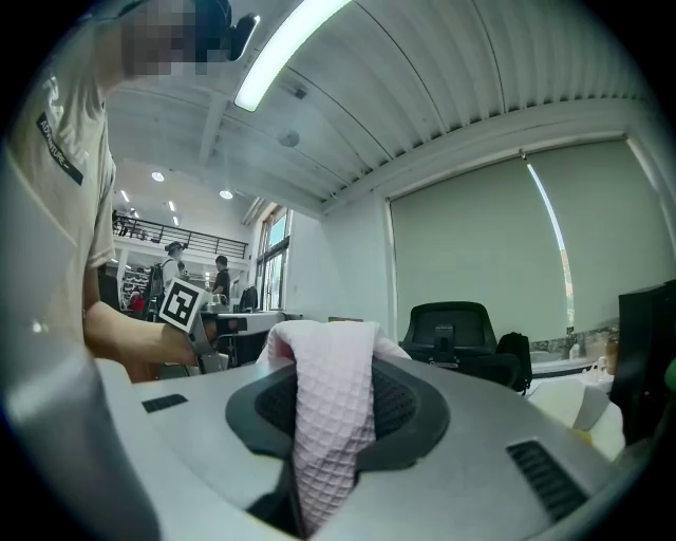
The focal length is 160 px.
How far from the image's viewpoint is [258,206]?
233.45 inches

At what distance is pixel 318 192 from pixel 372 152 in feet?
3.677

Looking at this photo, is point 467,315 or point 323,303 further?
point 323,303

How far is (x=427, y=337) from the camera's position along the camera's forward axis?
20.96 inches

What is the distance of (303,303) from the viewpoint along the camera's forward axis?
2825 mm

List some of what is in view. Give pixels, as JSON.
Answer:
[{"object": "cloth", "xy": [333, 422]}]

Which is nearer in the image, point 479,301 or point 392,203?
point 479,301

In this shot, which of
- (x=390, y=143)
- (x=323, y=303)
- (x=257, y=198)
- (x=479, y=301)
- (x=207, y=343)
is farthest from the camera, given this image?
(x=257, y=198)

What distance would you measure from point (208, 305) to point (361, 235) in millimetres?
2018

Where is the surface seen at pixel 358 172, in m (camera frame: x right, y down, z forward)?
(0.256, -1.368, 2.016)

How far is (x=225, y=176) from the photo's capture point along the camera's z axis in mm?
1644

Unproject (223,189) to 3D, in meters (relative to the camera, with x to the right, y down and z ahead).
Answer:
(-4.553, -3.173, 5.031)

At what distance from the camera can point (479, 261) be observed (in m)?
1.251

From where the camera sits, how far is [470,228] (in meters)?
1.325

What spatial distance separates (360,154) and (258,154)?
50.99 inches

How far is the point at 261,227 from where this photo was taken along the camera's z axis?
6.649m

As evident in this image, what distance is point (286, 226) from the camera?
4.649 meters

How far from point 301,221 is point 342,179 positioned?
5.008 feet
